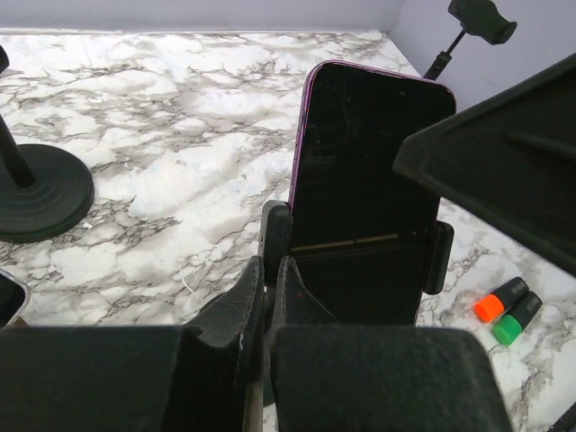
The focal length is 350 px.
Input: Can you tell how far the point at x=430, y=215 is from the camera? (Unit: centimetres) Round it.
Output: 16
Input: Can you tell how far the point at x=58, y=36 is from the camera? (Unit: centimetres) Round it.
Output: 48
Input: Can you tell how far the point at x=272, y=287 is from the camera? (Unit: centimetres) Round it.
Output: 13
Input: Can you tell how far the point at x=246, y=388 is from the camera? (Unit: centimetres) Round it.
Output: 7
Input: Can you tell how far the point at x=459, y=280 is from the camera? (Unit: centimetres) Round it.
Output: 47
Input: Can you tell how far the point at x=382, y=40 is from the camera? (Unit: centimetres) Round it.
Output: 74
